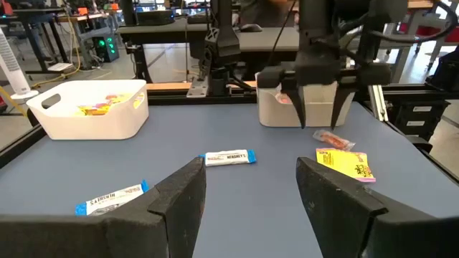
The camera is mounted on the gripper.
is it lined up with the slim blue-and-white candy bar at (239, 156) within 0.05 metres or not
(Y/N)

N

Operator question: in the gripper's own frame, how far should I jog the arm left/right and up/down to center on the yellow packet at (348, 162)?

0.171 metres right, then 0.113 metres down

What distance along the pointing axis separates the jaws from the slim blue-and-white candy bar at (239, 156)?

approx. 0.254 metres

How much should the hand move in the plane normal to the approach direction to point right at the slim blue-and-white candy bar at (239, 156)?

0.003 metres right, then 0.117 metres down

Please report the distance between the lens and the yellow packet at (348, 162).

approx. 0.361 metres

